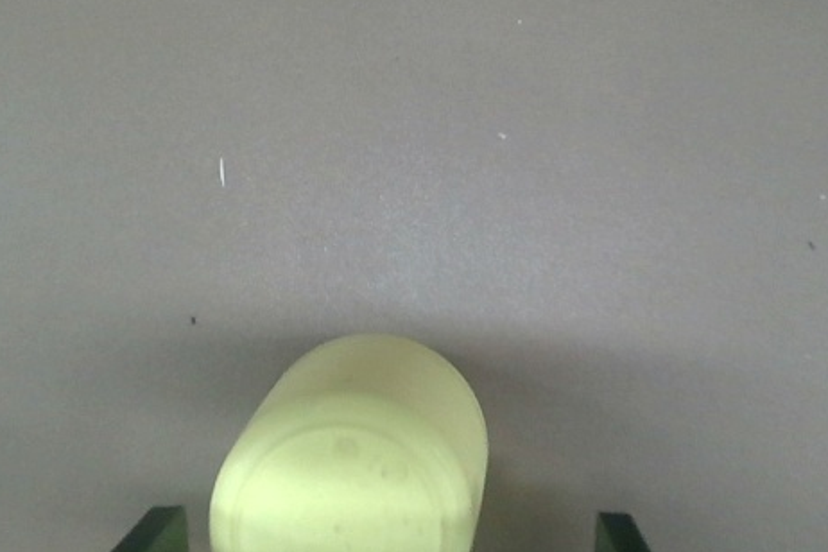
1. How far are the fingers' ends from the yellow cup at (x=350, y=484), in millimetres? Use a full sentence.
From the end effector fingertips to the yellow cup at (x=350, y=484) it is 35 mm.
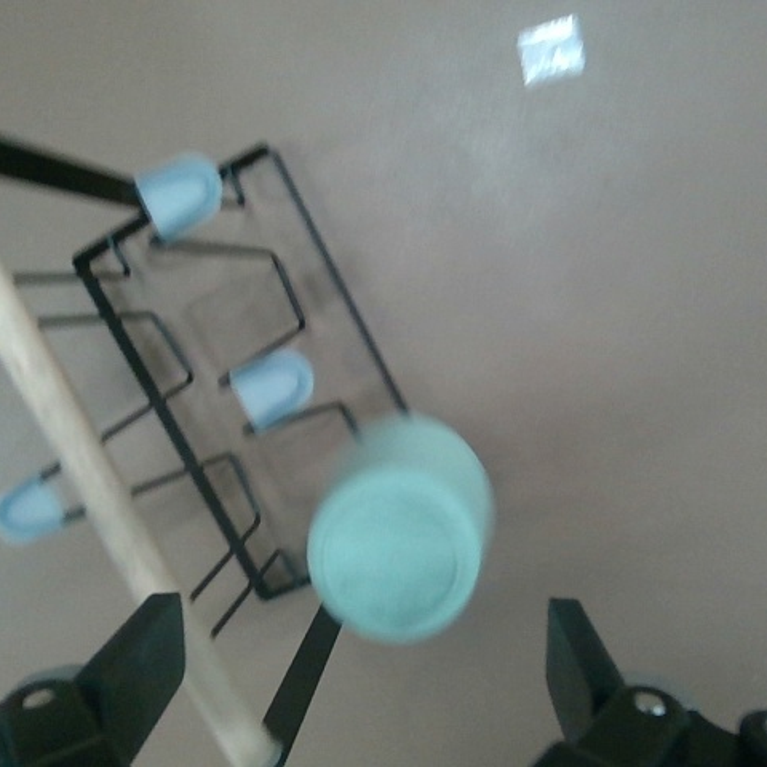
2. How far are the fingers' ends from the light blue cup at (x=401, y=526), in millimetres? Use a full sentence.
From the end effector fingertips to the light blue cup at (x=401, y=526) it is 57 mm.
